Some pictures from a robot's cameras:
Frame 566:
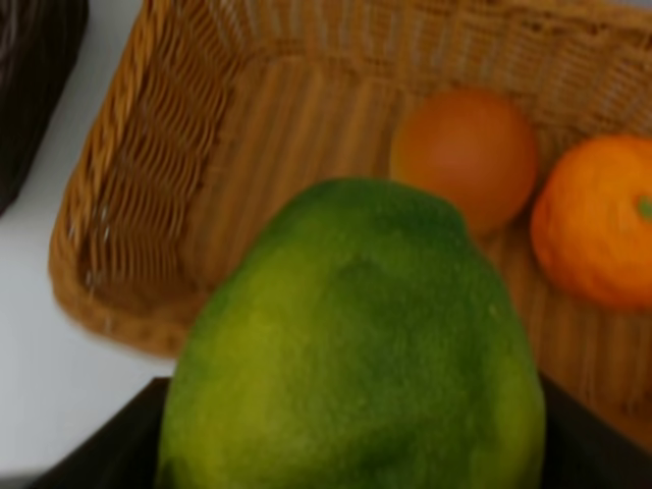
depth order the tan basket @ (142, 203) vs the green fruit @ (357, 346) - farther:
the tan basket
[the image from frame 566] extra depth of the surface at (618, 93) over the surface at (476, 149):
1.8 inches
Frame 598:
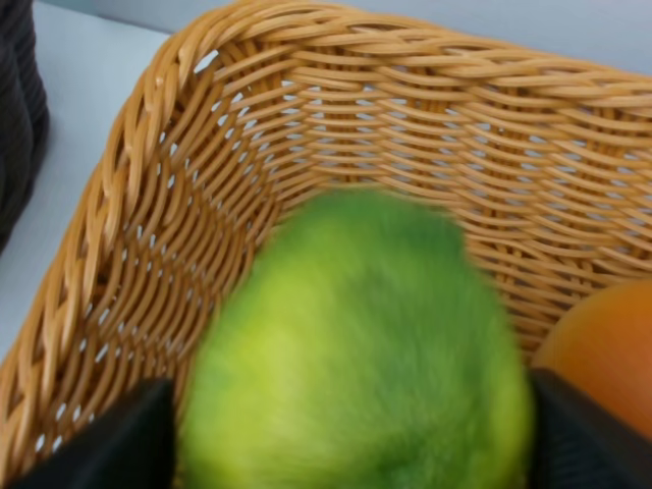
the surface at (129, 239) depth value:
6.4 inches
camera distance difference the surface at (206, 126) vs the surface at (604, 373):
1.3 inches
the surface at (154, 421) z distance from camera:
4.2 inches
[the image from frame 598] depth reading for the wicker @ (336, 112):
7.7 inches
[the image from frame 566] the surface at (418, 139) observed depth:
10.8 inches
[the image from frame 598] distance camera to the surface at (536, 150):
7.3 inches
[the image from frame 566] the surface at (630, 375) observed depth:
11.4 inches
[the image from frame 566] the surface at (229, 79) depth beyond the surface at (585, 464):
9.3 inches
